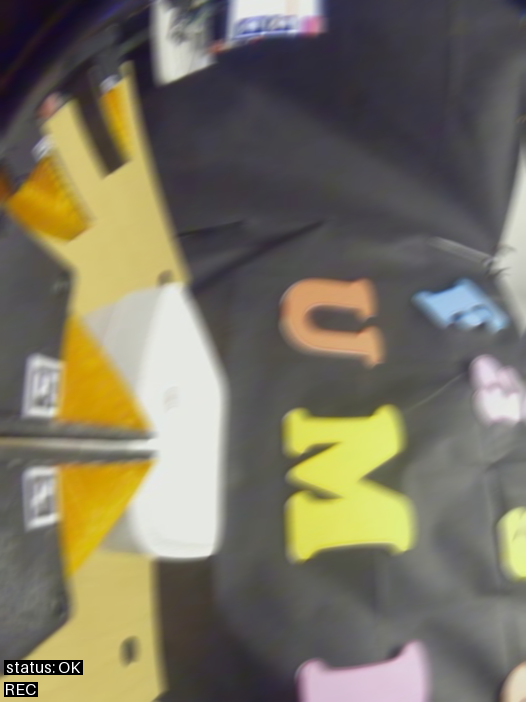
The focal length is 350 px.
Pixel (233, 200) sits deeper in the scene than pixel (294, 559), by 564 mm.
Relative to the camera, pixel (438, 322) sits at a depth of 955 mm.
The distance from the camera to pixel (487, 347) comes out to 904 mm.
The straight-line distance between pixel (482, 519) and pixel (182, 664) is 855 mm.
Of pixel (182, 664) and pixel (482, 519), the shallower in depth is pixel (182, 664).
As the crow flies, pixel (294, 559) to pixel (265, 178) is 1142 mm.
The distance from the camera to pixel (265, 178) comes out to 1090 mm.
